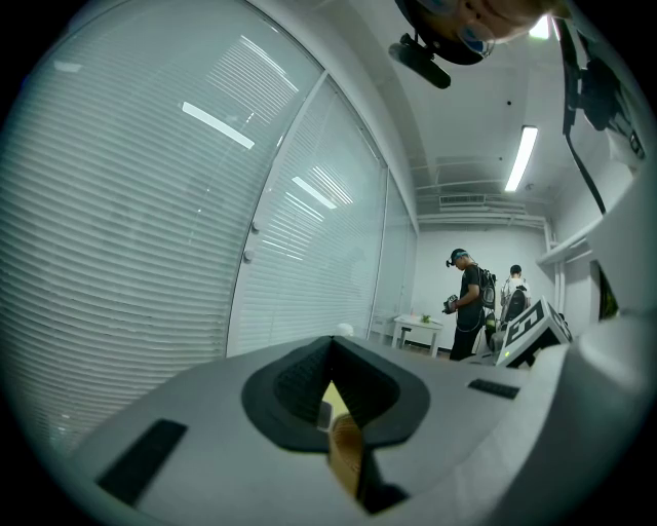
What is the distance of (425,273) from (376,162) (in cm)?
218.2

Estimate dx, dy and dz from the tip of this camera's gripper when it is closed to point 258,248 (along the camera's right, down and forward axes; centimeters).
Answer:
(-23.4, -9.6, 36.2)

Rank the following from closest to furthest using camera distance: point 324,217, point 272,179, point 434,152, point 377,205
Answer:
point 272,179, point 324,217, point 377,205, point 434,152

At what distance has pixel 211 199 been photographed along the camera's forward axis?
352 millimetres

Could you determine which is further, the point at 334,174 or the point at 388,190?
the point at 388,190

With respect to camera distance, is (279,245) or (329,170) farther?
(329,170)

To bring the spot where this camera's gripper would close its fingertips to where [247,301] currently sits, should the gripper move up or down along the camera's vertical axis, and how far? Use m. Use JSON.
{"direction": "down", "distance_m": 0.075}

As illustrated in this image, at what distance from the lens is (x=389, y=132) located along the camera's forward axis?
131.2 cm

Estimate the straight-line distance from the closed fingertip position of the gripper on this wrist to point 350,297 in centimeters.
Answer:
82.0

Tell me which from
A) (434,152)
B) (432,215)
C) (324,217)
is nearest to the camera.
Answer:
(324,217)

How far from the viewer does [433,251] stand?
2.518 meters

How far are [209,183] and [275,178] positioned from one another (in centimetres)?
20.7

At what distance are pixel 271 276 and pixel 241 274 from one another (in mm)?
119

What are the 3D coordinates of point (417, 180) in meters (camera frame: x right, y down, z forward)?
(1.499, -1.374, 2.237)

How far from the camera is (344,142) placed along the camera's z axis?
30.94 inches

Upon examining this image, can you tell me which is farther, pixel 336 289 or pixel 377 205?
pixel 377 205

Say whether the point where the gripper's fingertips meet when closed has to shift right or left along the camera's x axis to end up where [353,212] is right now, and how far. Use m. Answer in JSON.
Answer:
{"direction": "right", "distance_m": 0.139}

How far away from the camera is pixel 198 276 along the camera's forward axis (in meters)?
0.343

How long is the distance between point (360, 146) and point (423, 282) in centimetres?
243.2

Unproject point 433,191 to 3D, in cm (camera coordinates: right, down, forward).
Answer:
(188.8, -125.7, 233.6)

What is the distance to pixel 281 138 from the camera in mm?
485

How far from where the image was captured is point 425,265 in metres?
2.531

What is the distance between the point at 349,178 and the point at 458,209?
239.9cm

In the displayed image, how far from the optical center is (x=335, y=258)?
2.537 feet

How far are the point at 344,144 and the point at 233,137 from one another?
25.73 inches

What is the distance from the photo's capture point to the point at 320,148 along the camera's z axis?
2.119 ft

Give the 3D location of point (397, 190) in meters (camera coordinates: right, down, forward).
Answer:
(0.763, -0.783, 1.540)
